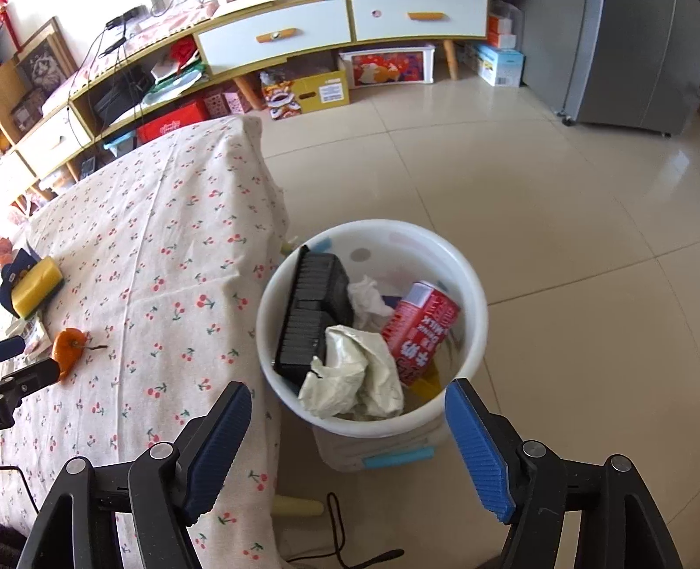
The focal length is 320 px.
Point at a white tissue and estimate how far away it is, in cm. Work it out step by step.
Position in the image: (358, 382)
Edge pixels: (311, 371), (397, 373)
Size in the image = sqrt((397 - 311)^2 + (373 - 371)^2) = 86 px
True size: about 6.3 cm
Distance = focal length * true size / size in the image = 320 * 6.3 / 86 = 23.4 cm
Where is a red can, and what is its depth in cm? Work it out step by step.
Position in the image: (421, 321)
Edge pixels: (391, 318), (437, 346)
Size in the image = sqrt((437 - 391)^2 + (346 - 318)^2) = 54 px
True size: about 4.7 cm
Distance = focal length * true size / size in the image = 320 * 4.7 / 54 = 27.9 cm
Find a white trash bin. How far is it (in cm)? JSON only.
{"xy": [397, 254], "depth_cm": 31.2}
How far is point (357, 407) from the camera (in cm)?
22.2
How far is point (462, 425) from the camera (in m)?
0.091
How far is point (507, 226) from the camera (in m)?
0.660
